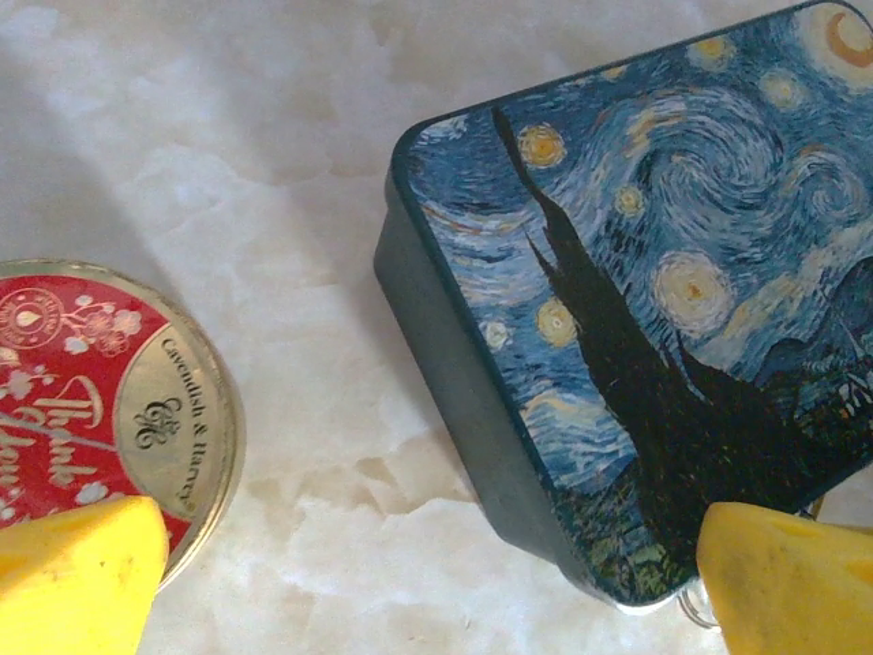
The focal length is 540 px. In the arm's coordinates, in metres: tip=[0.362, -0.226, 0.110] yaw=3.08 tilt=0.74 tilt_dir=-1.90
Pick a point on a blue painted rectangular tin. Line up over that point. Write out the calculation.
Blue painted rectangular tin: pixel (655, 273)
Where the gripper would land: (364, 498)
Gap right in the picture ≈ 0.064 m
Gap up in the picture ≈ 0.060 m
Picture right, in the arm's axes = (cos(yaw), sin(yaw)) = (cos(3.08), sin(3.08)) = (-0.998, 0.062)
Picture up, in the arm's axes = (-sin(yaw), cos(yaw)) = (-0.062, -0.998)
Move = gap right * picture right + gap up * picture up = 0.064 * (-0.998, 0.062) + 0.060 * (-0.062, -0.998) = (-0.068, -0.056) m
New position = tip + move = (0.362, -0.226) + (-0.068, -0.056) = (0.294, -0.282) m
Length of the move = sqrt((-0.068)^2 + (-0.056)^2) = 0.088 m
Lined up already (within 0.02 m)? 0.088 >= 0.02, so no
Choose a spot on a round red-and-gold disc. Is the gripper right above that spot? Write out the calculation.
Round red-and-gold disc: pixel (96, 396)
Where the gripper would land: (364, 498)
Gap right in the picture ≈ -0.077 m
Gap up in the picture ≈ 0.027 m
Picture right, in the arm's axes = (cos(yaw), sin(yaw)) = (cos(3.08), sin(3.08)) = (-0.998, 0.062)
Picture up, in the arm's axes = (-sin(yaw), cos(yaw)) = (-0.062, -0.998)
Move = gap right * picture right + gap up * picture up = -0.077 * (-0.998, 0.062) + 0.027 * (-0.062, -0.998) = (0.075, -0.032) m
New position = tip + move = (0.362, -0.226) + (0.075, -0.032) = (0.437, -0.258) m
Length of the move = sqrt(0.075^2 + (-0.032)^2) = 0.082 m
Lined up (within 0.02 m)? 0.082 >= 0.02, so no
